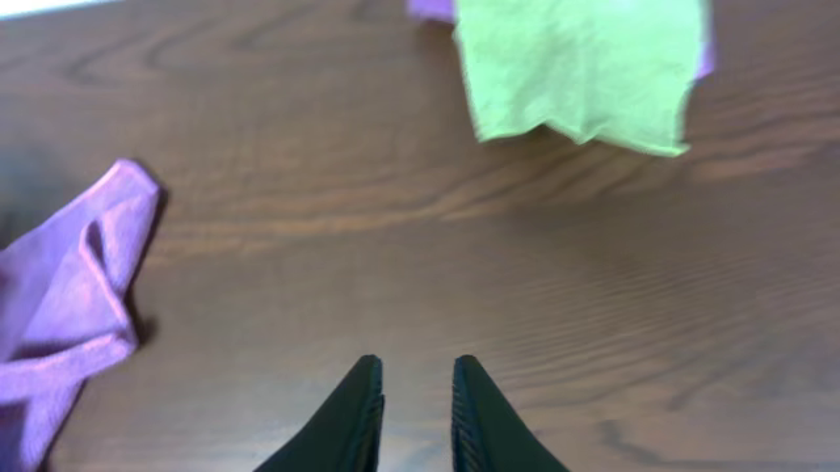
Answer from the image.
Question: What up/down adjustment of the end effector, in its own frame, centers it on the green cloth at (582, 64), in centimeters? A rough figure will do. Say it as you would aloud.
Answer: Up: five centimetres

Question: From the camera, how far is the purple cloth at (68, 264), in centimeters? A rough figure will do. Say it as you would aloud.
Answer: Thirty-eight centimetres

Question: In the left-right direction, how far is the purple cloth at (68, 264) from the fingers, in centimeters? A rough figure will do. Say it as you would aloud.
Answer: Left: thirty-one centimetres

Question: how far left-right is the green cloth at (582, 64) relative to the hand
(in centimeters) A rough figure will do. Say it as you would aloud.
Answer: Right: fourteen centimetres

